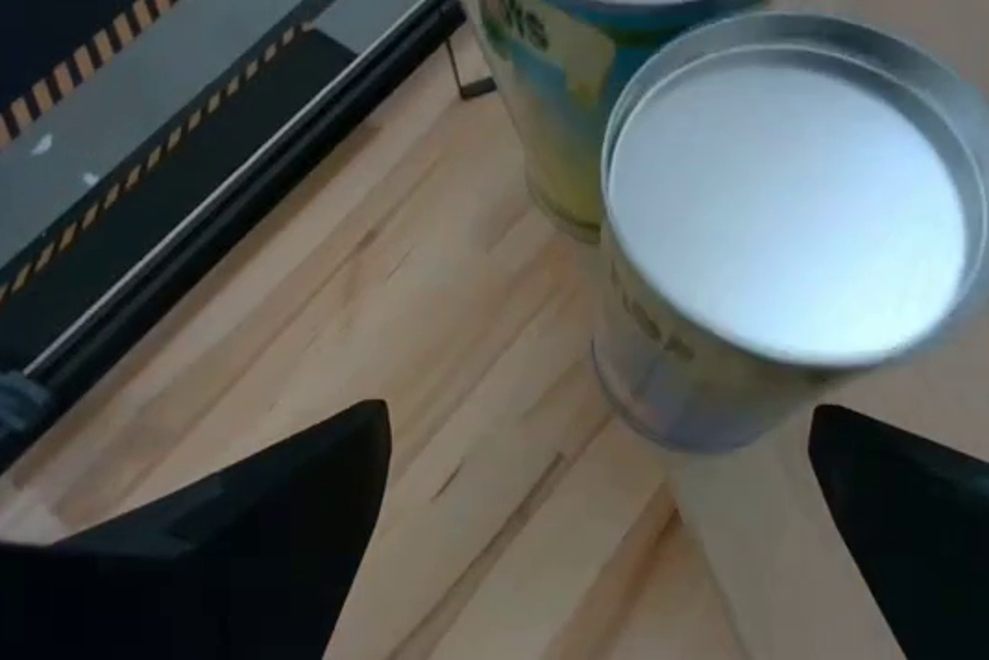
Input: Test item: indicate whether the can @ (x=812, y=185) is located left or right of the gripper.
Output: right
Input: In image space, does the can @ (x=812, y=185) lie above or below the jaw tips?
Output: above
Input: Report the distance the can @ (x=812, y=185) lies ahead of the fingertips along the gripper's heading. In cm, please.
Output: 0.6 cm
